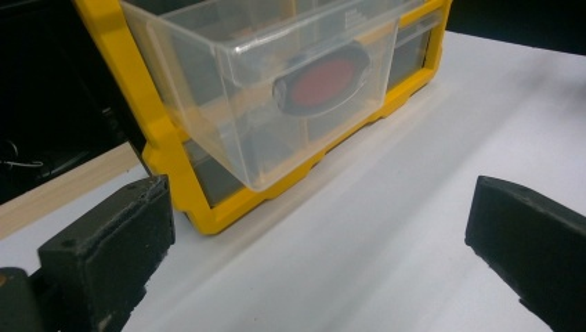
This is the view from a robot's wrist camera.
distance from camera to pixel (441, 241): 10 inches
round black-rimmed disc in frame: Yes
